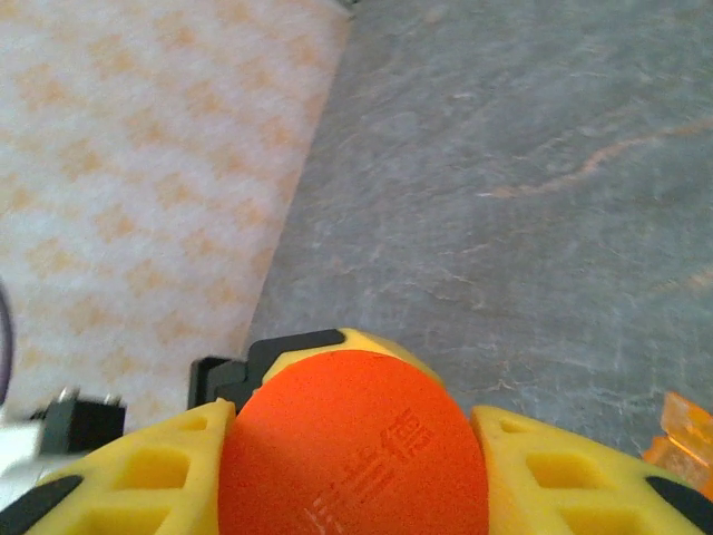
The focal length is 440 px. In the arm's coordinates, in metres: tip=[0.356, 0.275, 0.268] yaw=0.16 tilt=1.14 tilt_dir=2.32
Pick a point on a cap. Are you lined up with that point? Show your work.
Cap: pixel (354, 446)
Where the gripper would land, going straight down: (684, 439)
Offset right in the image: about 0.015 m, after correcting for the viewing angle (in raw pixels, the point is left of the landing spot)
Offset up in the image: about -0.005 m
Image right, in the arm's axes = (cos(yaw), sin(yaw)) = (cos(0.16), sin(0.16)) = (0.987, 0.159)
Image up, in the arm's axes = (-sin(yaw), cos(yaw)) = (-0.159, 0.987)
Move = offset right * image right + offset up * image up = 0.015 * (0.987, 0.159) + (-0.005) * (-0.159, 0.987) = (0.016, -0.003) m
Goal = tip + move = (0.356, 0.275) + (0.016, -0.003) = (0.372, 0.272) m
Length of the move = sqrt(0.016^2 + (-0.003)^2) = 0.016 m
Lined up (within 0.02 m)? 0.016 < 0.02, so yes
